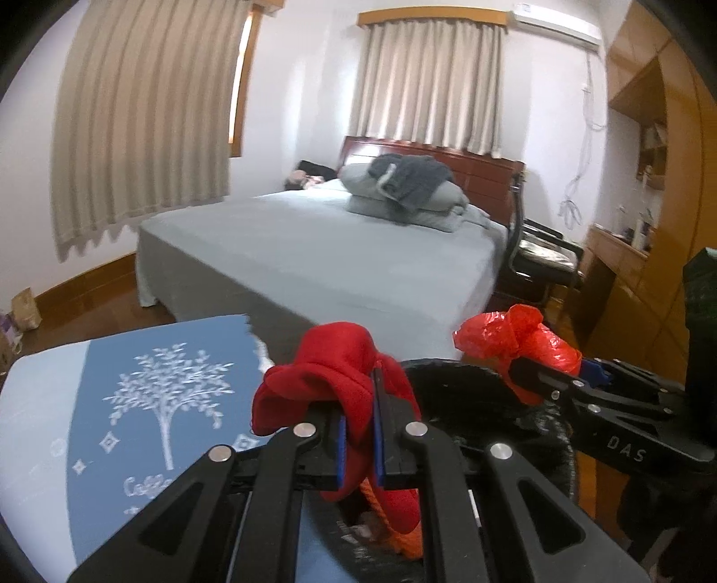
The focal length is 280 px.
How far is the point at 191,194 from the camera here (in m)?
1.736

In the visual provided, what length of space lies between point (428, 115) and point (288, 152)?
4.857ft

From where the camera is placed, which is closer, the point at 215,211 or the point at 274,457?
the point at 274,457

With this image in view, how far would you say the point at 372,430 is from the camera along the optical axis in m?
0.085

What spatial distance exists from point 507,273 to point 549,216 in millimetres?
739

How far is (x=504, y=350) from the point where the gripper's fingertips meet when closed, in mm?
82

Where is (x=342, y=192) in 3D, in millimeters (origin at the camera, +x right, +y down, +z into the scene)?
(-134, -925, 2111)

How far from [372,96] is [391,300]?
8.154 feet

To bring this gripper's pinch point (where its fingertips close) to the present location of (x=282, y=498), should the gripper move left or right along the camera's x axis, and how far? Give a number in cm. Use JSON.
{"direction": "left", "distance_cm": 1.7}

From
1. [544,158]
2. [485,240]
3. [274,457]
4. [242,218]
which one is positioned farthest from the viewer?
[544,158]

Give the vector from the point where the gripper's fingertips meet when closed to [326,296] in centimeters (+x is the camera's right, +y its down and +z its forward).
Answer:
(-7.9, -5.7, 52.6)

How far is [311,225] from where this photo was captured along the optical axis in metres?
1.213

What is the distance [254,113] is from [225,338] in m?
2.515

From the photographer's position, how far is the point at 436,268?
2.896 feet

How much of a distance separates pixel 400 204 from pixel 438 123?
4.105 feet

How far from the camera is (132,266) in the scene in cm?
153.0

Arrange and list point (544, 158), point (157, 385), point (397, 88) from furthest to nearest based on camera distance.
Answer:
point (397, 88) → point (544, 158) → point (157, 385)

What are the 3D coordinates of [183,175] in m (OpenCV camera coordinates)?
(-1.327, -0.988, 1.593)

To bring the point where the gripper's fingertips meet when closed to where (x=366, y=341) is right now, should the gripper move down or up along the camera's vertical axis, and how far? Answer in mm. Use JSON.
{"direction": "up", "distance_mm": 19}

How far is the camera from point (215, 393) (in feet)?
1.014

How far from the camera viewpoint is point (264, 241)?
954 millimetres

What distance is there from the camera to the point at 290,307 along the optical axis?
0.641 m

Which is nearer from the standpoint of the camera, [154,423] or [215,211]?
[154,423]

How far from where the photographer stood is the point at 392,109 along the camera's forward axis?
2.064m

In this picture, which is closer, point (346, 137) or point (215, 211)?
point (215, 211)

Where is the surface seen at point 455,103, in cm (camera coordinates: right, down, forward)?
(82.1, -171.7, 176.3)

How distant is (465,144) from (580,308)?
5.263ft
